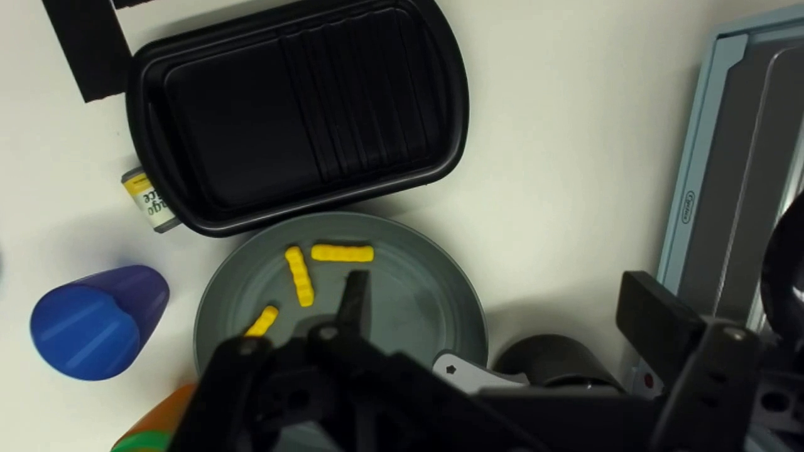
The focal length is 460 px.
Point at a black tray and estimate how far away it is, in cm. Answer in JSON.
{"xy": [239, 137], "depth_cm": 38.6}
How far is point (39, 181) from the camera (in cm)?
39.5
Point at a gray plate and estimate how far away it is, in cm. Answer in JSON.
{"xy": [405, 298], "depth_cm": 42.3}
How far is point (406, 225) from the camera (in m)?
0.38
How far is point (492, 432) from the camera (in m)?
0.07
